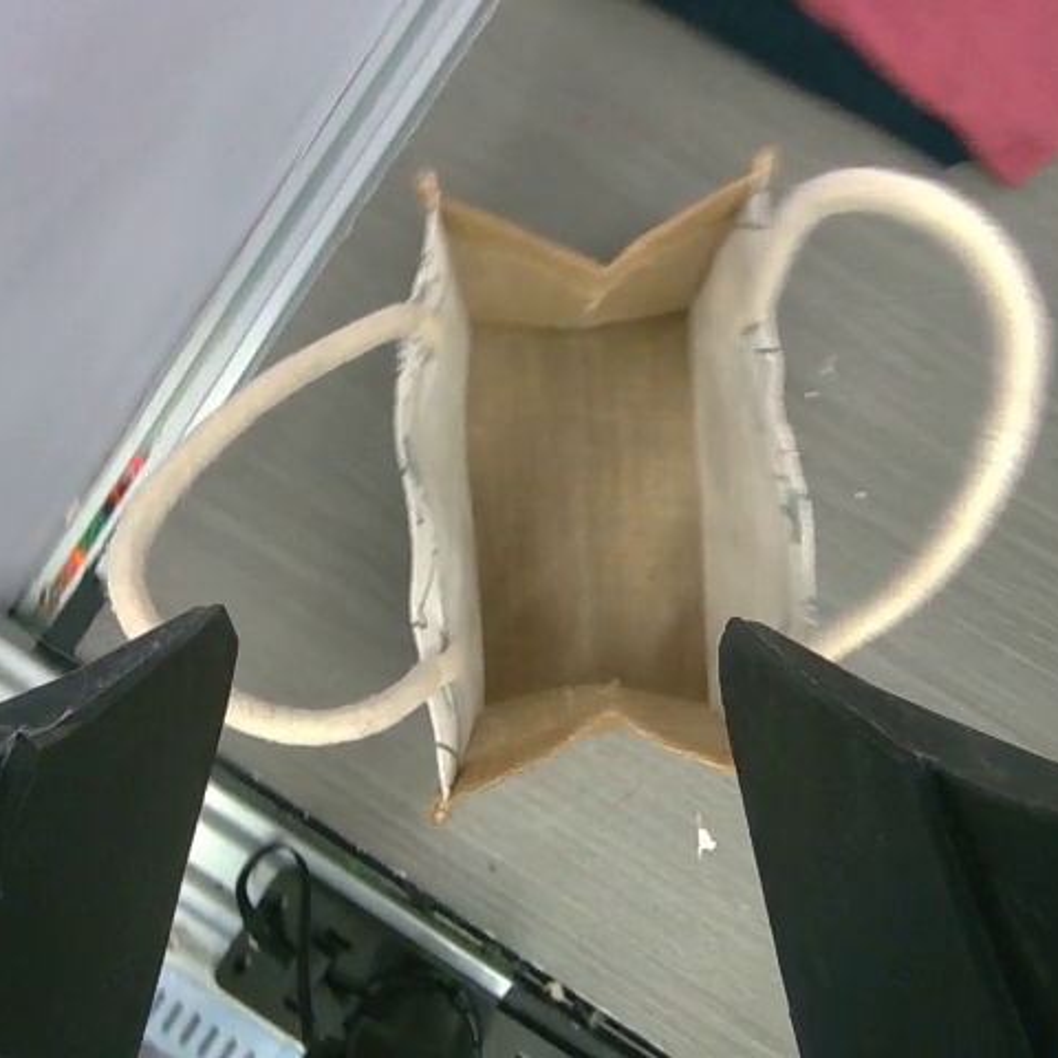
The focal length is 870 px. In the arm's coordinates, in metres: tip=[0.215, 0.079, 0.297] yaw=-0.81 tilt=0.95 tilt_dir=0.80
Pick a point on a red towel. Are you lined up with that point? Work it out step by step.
Red towel: pixel (1008, 71)
Going straight down, the gripper lands at: (508, 605)
Offset right in the picture ≈ 0.231 m
Offset up in the picture ≈ 0.248 m
Picture right, in the arm's axes = (cos(yaw), sin(yaw)) = (cos(-0.81), sin(-0.81)) = (0.689, -0.724)
Picture up, in the arm's axes = (-sin(yaw), cos(yaw)) = (0.724, 0.689)
Move = offset right × picture right + offset up × picture up = 0.231 × (0.689, -0.724) + 0.248 × (0.724, 0.689) = (0.339, 0.004) m
New position = tip + move = (0.215, 0.079) + (0.339, 0.004) = (0.554, 0.083) m
Distance to move = √(0.339² + 0.004²) = 0.339 m
Lined up (within 0.02 m)? 0.339 ≥ 0.02, so no
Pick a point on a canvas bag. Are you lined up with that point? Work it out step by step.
Canvas bag: pixel (607, 497)
Going straight down, the gripper lands at: (508, 605)
Offset right in the picture ≈ 0.049 m
Offset up in the picture ≈ 0.054 m
Picture right, in the arm's axes = (cos(yaw), sin(yaw)) = (cos(-0.81), sin(-0.81)) = (0.689, -0.724)
Picture up, in the arm's axes = (-sin(yaw), cos(yaw)) = (0.724, 0.689)
Move = offset right × picture right + offset up × picture up = 0.049 × (0.689, -0.724) + 0.054 × (0.724, 0.689) = (0.073, 0.002) m
New position = tip + move = (0.215, 0.079) + (0.073, 0.002) = (0.288, 0.081) m
Distance to move = √(0.073² + 0.002²) = 0.073 m
Lined up (within 0.02 m)? 0.073 ≥ 0.02, so no
